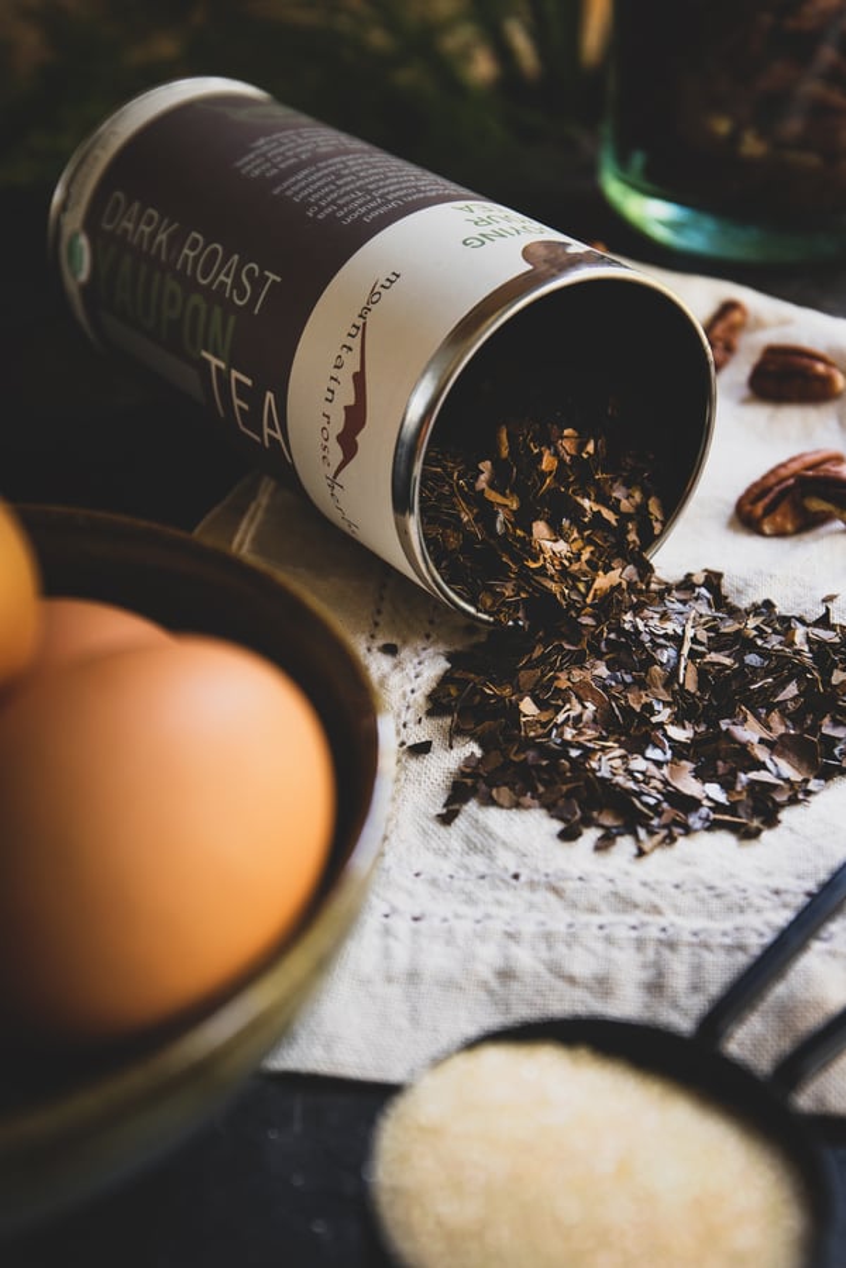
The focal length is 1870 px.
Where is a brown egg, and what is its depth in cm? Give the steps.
Location: (89, 631)
Endpoints: (40, 636), (162, 626)
Size in the image = sqrt((162 - 40)**2 + (636 - 626)**2) = 122 px
Real size ~ 2.0 cm
Distance from the camera = focal length * real size / size in the image = 1870 * 2.0 / 122 = 30.7 cm
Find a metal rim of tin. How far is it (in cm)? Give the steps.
Location: (451, 371)
Endpoints: (395, 500), (671, 292)
Size in the image = sqrt((671 - 395)**2 + (500 - 292)**2) = 346 px
Real size ~ 7.1 cm
Distance from the camera = focal length * real size / size in the image = 1870 * 7.1 / 346 = 38.4 cm
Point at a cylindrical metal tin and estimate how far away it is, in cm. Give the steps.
Location: (343, 297)
Endpoints: (55, 196), (709, 433)
Size in the image = sqrt((709 - 55)**2 + (433 - 196)**2) = 696 px
Real size ~ 15.6 cm
Distance from the camera = focal length * real size / size in the image = 1870 * 15.6 / 696 = 41.9 cm
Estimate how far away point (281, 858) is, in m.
0.29
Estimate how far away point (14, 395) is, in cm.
50.4
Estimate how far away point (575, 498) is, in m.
0.42
